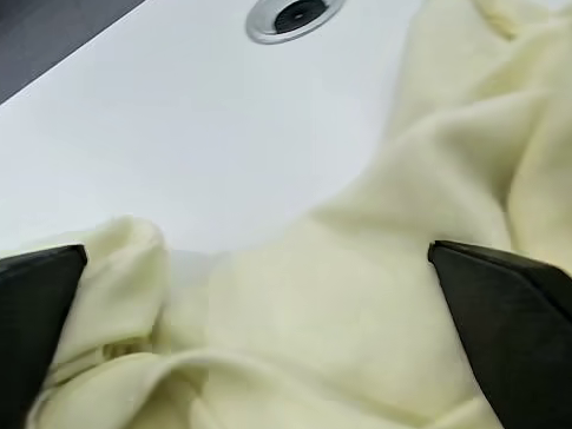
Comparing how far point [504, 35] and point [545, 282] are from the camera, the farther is point [504, 35].
